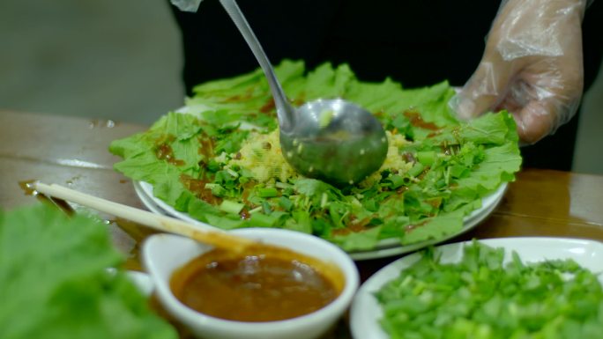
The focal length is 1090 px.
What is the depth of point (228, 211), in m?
0.80
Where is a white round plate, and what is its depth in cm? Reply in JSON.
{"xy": [356, 255], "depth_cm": 74.2}
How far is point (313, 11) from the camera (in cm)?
104.6
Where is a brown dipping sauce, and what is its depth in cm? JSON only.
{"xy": [255, 285], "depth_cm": 68.5}
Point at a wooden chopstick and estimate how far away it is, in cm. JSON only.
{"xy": [148, 217], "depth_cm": 73.6}
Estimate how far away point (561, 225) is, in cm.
83.0
